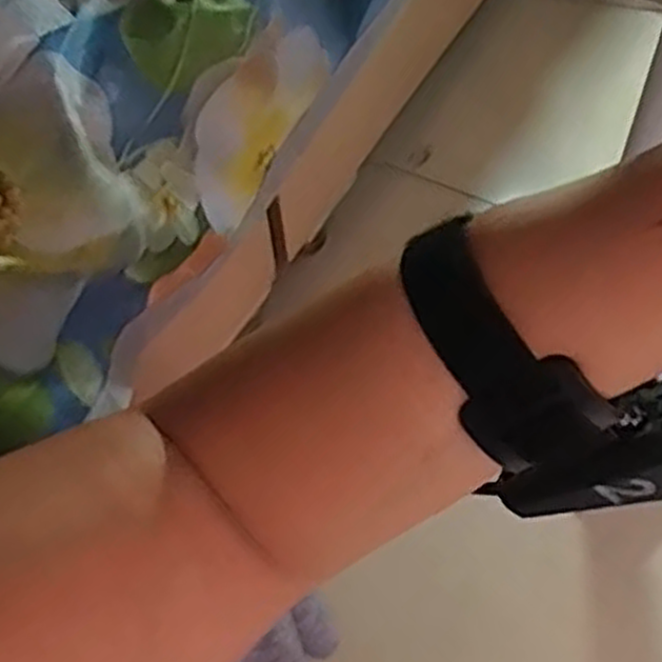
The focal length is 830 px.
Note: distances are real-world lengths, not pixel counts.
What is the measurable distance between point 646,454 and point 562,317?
67 mm

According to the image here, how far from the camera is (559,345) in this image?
21.3 cm

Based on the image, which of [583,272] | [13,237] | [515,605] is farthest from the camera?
[515,605]

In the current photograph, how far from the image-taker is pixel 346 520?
0.252m

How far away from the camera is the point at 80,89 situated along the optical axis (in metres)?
0.453

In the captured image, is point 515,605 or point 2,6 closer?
point 2,6

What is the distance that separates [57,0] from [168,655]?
0.390 meters

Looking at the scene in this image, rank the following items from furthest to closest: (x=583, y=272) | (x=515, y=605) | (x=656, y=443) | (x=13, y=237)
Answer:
(x=515, y=605) → (x=13, y=237) → (x=656, y=443) → (x=583, y=272)

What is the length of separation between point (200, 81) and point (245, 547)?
0.332 m

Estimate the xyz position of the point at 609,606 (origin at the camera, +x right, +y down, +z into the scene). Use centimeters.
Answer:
(24.9, 24.5, 74.4)

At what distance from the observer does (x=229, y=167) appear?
56.9 cm

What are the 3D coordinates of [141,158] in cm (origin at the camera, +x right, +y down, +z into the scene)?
(-11.2, -10.2, 48.8)

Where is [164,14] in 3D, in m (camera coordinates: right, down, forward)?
(-0.100, -0.191, 0.490)

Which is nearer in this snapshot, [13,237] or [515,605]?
[13,237]

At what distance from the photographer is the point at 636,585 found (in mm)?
752

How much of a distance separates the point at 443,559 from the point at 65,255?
0.492 meters

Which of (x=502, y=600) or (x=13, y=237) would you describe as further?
(x=502, y=600)

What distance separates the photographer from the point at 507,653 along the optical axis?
2.444ft

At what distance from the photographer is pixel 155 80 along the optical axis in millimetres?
471

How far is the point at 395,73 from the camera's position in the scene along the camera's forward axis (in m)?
0.970

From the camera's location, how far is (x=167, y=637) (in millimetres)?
243

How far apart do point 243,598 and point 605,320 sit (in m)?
0.139
